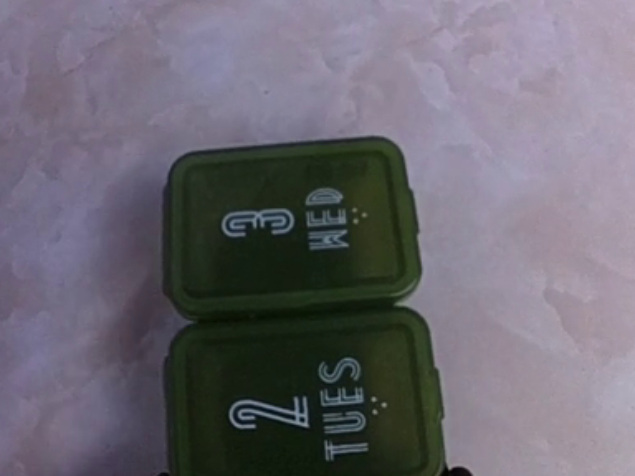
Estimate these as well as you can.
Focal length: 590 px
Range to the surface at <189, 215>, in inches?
3.6
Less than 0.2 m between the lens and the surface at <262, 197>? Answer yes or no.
yes
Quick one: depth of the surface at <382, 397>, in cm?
8.3
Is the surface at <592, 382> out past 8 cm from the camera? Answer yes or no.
yes
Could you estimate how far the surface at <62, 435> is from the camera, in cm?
10.4
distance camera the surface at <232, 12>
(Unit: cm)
13.8
